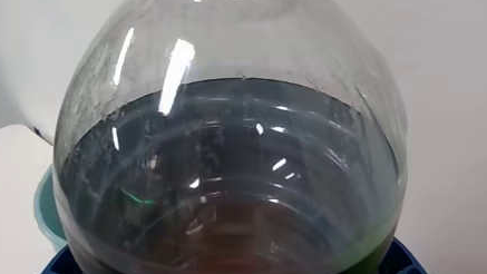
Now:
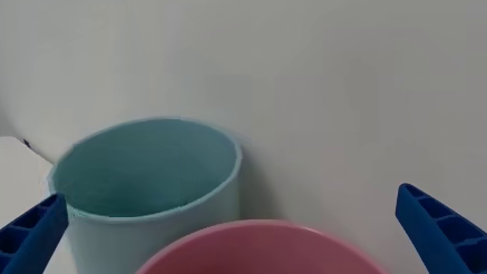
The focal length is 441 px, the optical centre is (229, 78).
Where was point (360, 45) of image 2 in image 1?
[395, 34]
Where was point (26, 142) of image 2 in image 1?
[35, 129]
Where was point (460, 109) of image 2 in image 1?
out of view
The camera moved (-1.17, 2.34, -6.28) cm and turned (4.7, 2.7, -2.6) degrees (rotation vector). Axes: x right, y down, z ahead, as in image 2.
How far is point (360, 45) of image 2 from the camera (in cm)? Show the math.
Same point in image 1: (395, 34)
Lens distortion: small
Corrected for the turn = (395, 34) rotated by (-4.7, -2.7, 2.6) degrees = (372, 78)
Parallax in y = 78 − 45 = 33 px
Pixels from centre = 78 − 78 = 0 px
Depth = (focal length × move down − pixels from centre × move ahead) ÷ parallax = (441 × 2.34 − 0 × (-6.28)) ÷ 33 = (1031.94 − 0) ÷ 33 = 1031.94 ÷ 33 = 31.3 cm
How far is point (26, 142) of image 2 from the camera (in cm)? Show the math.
Same point in image 1: (35, 129)
Lens distortion: small
Corrected for the turn = (35, 129) rotated by (-4.7, -2.7, 2.6) degrees = (4, 158)
Parallax in x = 4 − 26 = -22 px
Pixels from centre = 4 − 229 = -225 px
Depth = (focal length × move right − pixels from centre × move ahead) ÷ parallax = (441 × (-1.17) − (-225) × (-6.28)) ÷ (-22) = (-515.97 − 1413) ÷ (-22) = -1928.97 ÷ (-22) = 87.7 cm
